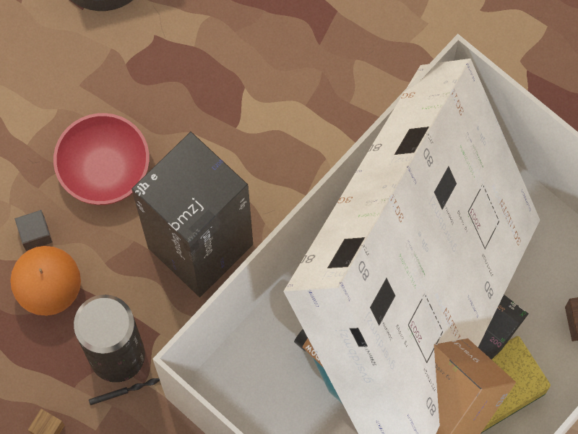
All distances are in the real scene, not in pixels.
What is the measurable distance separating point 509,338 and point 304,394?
0.199 meters

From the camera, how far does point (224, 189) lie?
1.662 m

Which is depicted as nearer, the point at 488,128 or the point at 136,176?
the point at 488,128

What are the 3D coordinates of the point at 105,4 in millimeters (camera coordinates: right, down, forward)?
(-181, -209, 1900)

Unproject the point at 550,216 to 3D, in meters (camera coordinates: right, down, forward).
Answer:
(0.251, 0.000, 1.852)

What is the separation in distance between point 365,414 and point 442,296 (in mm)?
127

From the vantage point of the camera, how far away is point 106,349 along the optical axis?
1685 mm

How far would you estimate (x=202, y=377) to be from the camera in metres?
1.809

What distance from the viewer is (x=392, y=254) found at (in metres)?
1.575

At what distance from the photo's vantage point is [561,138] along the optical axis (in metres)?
1.730

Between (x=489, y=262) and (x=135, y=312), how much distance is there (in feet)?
1.143

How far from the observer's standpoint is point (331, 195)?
68.95 inches

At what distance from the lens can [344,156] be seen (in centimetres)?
169.5

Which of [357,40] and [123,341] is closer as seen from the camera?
[123,341]

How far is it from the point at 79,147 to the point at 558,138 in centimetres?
46.6

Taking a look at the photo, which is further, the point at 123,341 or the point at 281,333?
the point at 281,333

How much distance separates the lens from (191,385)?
5.928 ft
